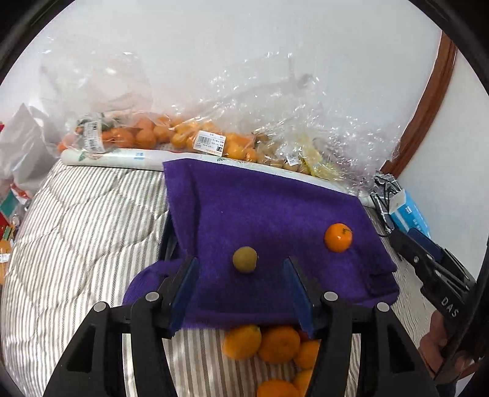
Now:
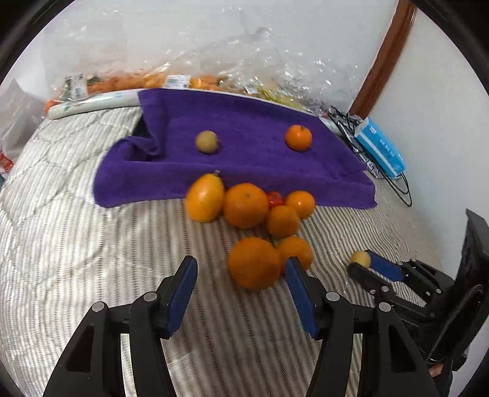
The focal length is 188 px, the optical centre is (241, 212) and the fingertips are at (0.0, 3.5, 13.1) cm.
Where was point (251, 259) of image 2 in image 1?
out of view
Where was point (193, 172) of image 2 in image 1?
[233, 323]
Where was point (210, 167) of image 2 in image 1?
[251, 319]
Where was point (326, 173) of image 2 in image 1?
[360, 283]
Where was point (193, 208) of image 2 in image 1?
[230, 353]
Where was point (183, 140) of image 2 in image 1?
[217, 248]
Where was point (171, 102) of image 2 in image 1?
[204, 182]
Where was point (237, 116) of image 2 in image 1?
[275, 201]
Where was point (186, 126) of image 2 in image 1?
[220, 221]
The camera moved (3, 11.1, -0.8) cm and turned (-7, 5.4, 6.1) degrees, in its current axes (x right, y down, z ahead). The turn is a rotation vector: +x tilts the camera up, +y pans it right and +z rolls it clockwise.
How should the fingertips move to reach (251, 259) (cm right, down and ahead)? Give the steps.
Match in image 1: out of view, so can't triangulate
Estimated depth ≈ 12.4 cm
Right of the camera = (x − centre x) × depth / focal length = (251 − 241) × 12.4 / 188 = 0.7 cm
Down from the camera = (y − centre y) × depth / focal length = (259 − 212) × 12.4 / 188 = 3.1 cm
From the fingertips = (right, down, depth) − fingertips = (0.7, 3.1, 12.4) − (0.0, 3.5, 13.1) = (0.7, -0.4, -0.7) cm
Between the fingers? yes
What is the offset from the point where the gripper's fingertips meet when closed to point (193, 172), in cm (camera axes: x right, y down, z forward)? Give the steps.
Match in image 1: (233, 323)
Lens distortion: too large to triangulate
Estimated depth ≈ 15.7 cm
Right of the camera = (x − centre x) × depth / focal length = (193 − 241) × 15.7 / 188 = -4.0 cm
Down from the camera = (y − centre y) × depth / focal length = (172 − 212) × 15.7 / 188 = -3.3 cm
From the fingertips = (right, down, depth) − fingertips = (-4.0, -3.3, 15.7) − (0.0, 3.5, 13.1) = (-4.0, -6.8, 2.6) cm
Between the fingers? no
